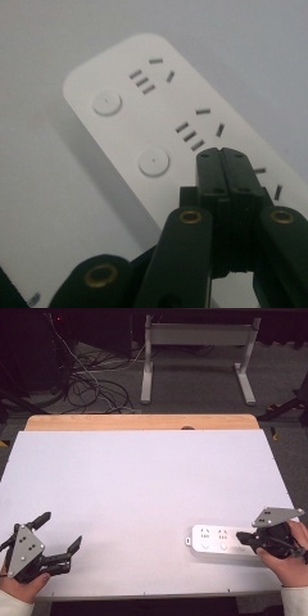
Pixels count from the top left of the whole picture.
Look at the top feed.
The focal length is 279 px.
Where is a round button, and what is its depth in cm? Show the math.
Location: (153, 160)
Endpoints: (137, 162), (168, 162)
Apparent span = 168 − 137 = 31 px
True span ≈ 1.5 cm
Depth = focal length × true span ÷ apparent span = 279 × 1.5 ÷ 31 = 13.5 cm
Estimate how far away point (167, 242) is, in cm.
6.3
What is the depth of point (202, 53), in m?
0.197
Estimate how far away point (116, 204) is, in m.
0.159
